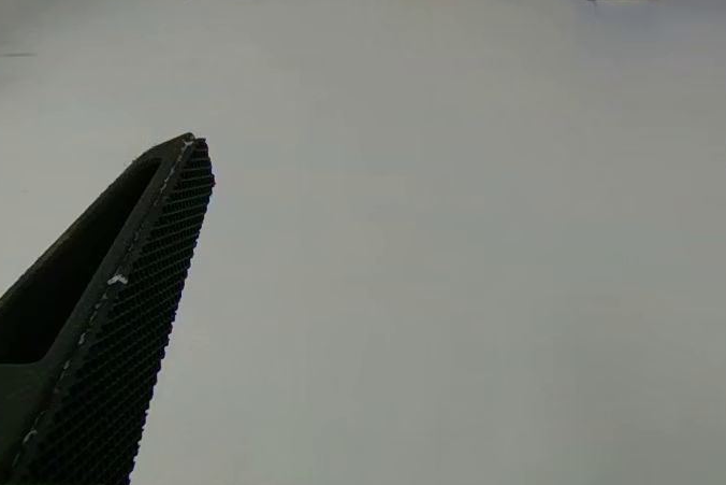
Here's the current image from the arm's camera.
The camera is 214 millimetres above the tabletop.
